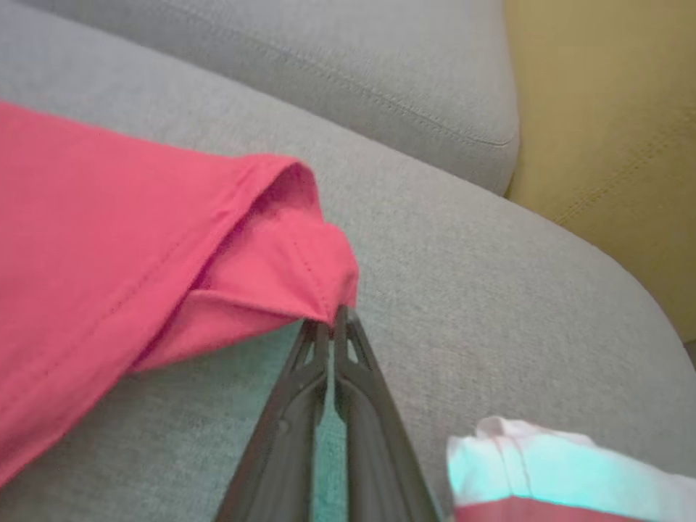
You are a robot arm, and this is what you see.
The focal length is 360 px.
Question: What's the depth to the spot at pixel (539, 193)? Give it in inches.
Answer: 15.3 inches

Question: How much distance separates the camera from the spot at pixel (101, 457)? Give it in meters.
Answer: 0.083 meters

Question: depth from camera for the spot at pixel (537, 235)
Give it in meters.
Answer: 0.245 meters

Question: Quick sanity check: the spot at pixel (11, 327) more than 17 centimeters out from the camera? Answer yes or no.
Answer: No

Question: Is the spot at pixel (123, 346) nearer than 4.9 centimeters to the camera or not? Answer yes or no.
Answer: No

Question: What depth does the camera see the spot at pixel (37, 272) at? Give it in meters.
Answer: 0.093 meters

